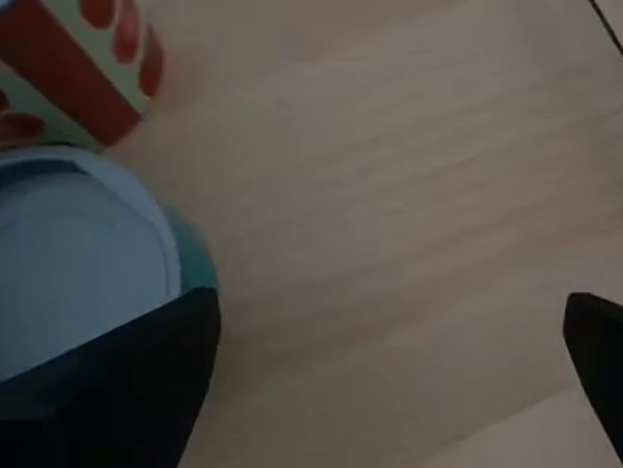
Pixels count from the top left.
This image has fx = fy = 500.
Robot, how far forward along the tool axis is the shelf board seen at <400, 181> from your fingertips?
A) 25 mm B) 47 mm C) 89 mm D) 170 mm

B) 47 mm

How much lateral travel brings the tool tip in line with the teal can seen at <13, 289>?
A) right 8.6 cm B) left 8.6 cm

B) left 8.6 cm

